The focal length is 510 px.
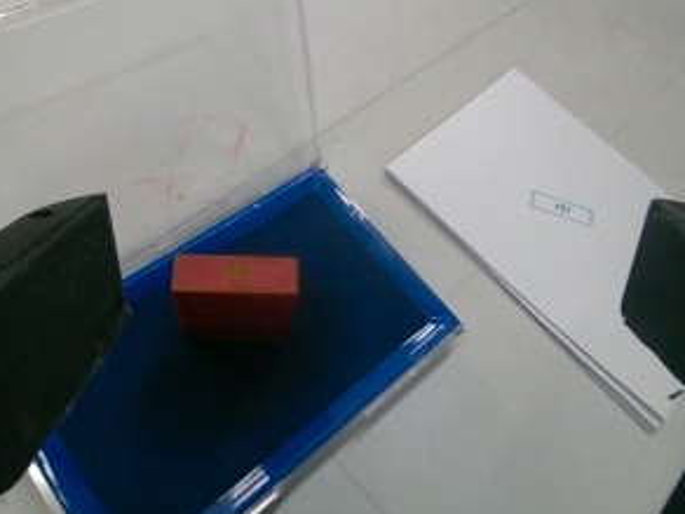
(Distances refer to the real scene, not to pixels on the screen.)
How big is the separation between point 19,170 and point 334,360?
14.1 cm

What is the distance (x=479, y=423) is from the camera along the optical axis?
0.18 m

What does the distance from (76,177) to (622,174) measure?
0.815 feet

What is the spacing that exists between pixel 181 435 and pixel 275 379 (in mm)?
33

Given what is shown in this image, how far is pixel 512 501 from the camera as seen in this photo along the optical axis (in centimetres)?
17.5

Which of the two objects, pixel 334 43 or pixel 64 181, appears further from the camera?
pixel 334 43

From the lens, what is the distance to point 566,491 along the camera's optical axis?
18.0 centimetres

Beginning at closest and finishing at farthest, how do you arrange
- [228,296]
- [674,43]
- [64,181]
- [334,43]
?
1. [228,296]
2. [64,181]
3. [334,43]
4. [674,43]

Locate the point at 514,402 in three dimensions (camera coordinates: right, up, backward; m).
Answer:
(0.065, -0.055, -0.191)

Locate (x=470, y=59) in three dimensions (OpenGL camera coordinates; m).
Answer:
(0.068, 0.105, -0.272)

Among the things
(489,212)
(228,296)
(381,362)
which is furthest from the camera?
(489,212)

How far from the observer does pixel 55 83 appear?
0.21 meters

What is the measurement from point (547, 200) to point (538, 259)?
0.03 m

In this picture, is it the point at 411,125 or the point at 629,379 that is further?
the point at 411,125

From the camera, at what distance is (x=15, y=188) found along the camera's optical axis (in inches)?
7.49

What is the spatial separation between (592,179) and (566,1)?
0.14m

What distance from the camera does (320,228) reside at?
7.55 inches

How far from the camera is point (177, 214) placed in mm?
199

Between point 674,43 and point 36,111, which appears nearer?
point 36,111

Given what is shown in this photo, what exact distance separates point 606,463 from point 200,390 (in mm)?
149

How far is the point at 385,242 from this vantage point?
19.3 centimetres

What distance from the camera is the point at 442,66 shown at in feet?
0.87

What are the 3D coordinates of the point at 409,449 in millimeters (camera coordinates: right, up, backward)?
(23, -66, -175)
